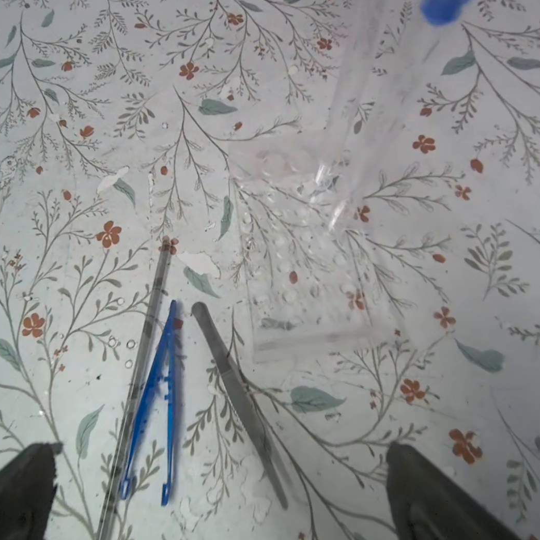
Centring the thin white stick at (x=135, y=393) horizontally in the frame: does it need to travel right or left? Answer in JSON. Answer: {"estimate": "right"}
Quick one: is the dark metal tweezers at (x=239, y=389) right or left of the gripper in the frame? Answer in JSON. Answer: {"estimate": "right"}
